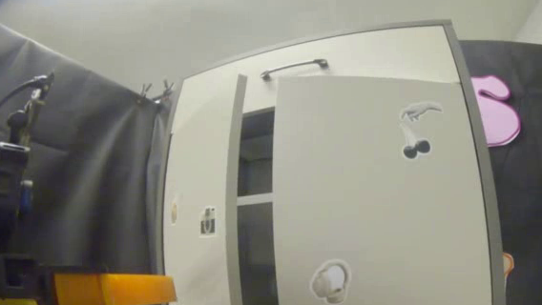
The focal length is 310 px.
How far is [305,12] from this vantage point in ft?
6.221

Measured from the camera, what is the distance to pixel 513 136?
608 mm

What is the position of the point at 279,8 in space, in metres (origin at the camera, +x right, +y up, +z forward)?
(-0.037, 1.082, 1.835)

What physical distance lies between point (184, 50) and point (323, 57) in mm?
1873

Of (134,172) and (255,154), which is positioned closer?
(255,154)

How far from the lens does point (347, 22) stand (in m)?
2.008

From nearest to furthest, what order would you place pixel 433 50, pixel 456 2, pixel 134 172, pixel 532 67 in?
pixel 433 50
pixel 532 67
pixel 134 172
pixel 456 2

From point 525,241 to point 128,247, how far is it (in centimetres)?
108.6

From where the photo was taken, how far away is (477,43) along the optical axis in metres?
0.770

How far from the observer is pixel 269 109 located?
1.699 feet

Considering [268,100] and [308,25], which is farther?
[308,25]

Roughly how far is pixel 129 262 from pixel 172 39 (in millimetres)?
1722

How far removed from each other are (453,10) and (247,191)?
2.200 metres

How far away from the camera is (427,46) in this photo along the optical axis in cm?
44.6

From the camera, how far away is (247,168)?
2.549 ft

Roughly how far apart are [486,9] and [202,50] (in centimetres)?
212.5

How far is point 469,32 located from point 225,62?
7.820ft

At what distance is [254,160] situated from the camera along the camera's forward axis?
78.3 centimetres

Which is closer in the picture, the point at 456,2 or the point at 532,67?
the point at 532,67

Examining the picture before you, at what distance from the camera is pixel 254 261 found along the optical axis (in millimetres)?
693

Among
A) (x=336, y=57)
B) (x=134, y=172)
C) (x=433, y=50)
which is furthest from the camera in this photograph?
(x=134, y=172)

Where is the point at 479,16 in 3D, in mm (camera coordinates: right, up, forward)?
(1461, 1367, 1831)

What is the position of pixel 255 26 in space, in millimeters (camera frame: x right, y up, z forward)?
(-178, 988, 1973)
